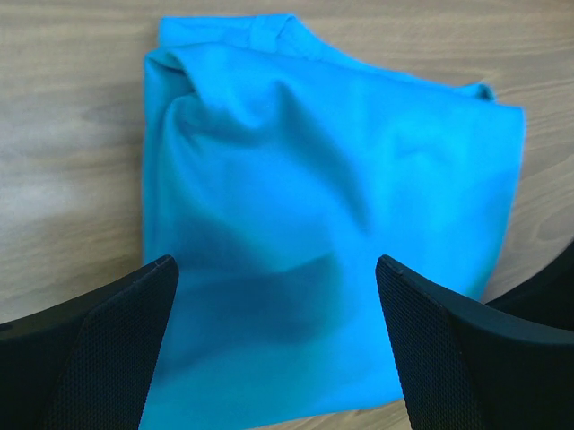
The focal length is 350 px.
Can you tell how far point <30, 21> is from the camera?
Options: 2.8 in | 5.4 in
5.4 in

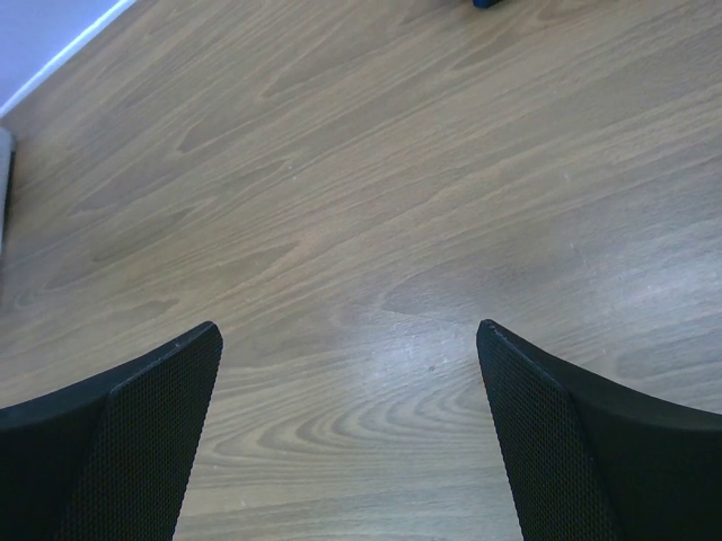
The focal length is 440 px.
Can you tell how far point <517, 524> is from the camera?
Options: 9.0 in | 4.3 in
9.0 in

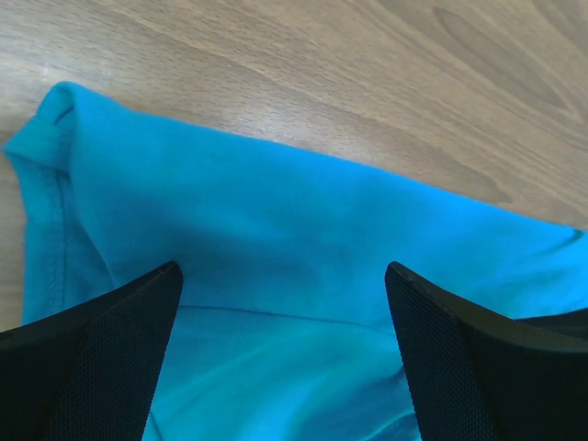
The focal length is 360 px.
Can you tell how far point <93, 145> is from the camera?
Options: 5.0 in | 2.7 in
5.0 in

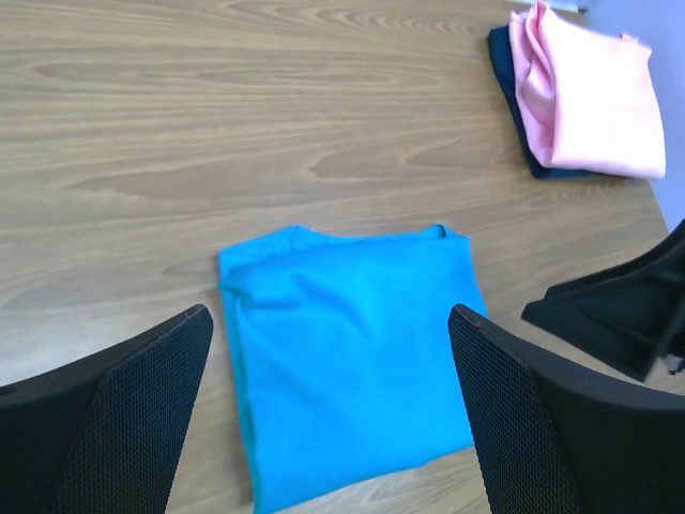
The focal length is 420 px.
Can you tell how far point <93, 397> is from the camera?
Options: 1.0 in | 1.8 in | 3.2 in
3.2 in

